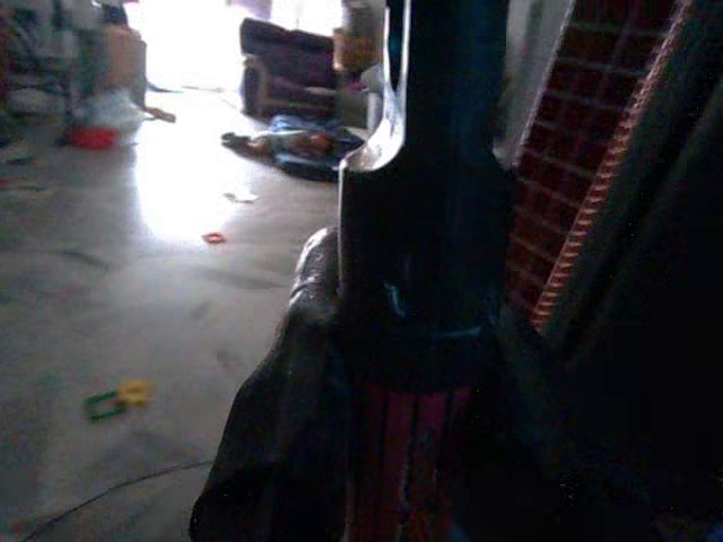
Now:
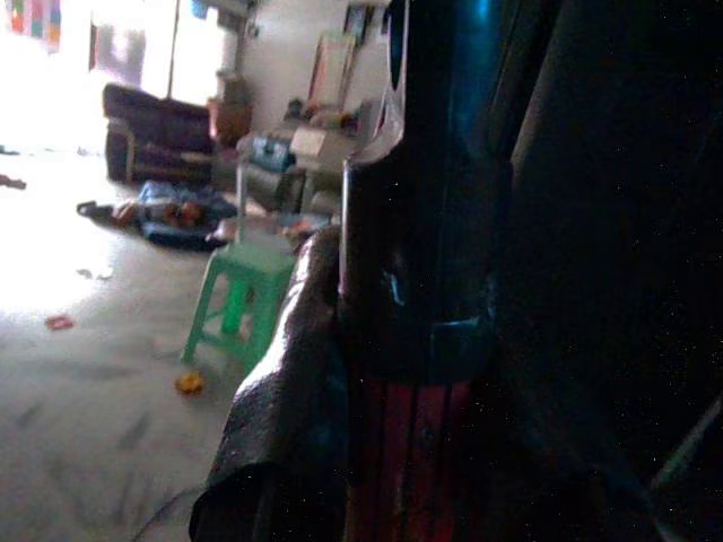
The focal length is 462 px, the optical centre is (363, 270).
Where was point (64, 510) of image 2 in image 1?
[233, 392]
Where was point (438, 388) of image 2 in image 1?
on the gripper
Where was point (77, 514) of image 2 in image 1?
hidden
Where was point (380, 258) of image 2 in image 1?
on the gripper
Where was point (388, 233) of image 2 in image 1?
on the gripper
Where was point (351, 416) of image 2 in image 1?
on the gripper
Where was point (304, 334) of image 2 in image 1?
on the gripper
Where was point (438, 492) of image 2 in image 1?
on the gripper
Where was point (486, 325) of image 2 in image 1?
on the gripper
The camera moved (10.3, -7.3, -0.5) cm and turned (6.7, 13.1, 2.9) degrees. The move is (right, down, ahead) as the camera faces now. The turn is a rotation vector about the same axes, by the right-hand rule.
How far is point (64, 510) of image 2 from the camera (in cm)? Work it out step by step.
Match in image 1: (233, 392)
Lens distortion: small
With the camera's turn undone = (233, 392) rotated by (-6.7, -13.1, -2.9) degrees = (109, 478)
Parallax in x = 109 - 64 = 45 px
Pixels from centre = 109 - 363 = -254 px
Depth = (focal length * move right - pixels from centre * move ahead) / parallax = (462 * 10.3 - (-254) * (-0.5)) / 45 = (4758.6 - 127) / 45 = 4631.6 / 45 = 102.9 cm
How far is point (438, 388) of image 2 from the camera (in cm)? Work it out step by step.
Match in image 1: it moves with the camera, so can't triangulate
Depth by eye ~ 6.5 cm
